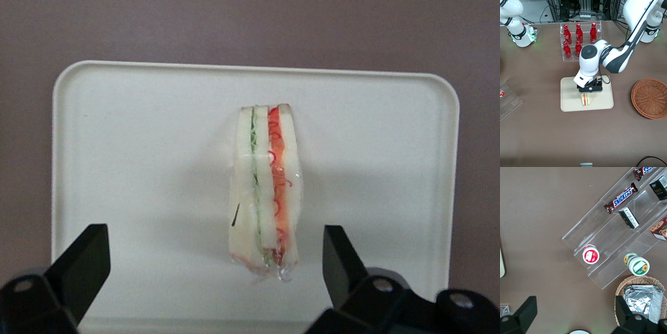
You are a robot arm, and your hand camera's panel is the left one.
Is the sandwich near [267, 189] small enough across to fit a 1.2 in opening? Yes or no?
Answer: No
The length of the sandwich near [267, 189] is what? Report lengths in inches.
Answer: 5.7
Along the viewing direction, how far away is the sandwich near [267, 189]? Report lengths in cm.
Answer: 29.7
